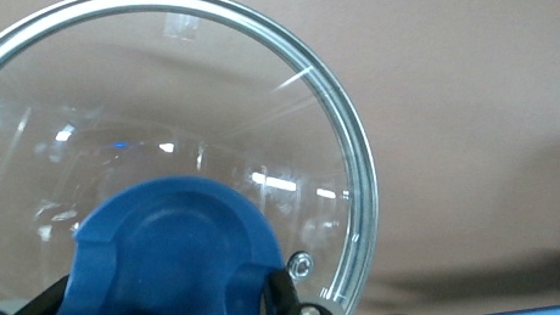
Input: Is the lid at (112, 91) on the gripper's right or left side?
Output: left
Input: What's the image-vertical offset of the lid at (112, 91) from the gripper's line in the wrist camera? (Unit: meters)
Output: up: 0.046
Input: How far forward is the lid at (112, 91), measured from the fingertips along where the gripper points? (Unit: meters) Leave out the unit.
Output: 0.187
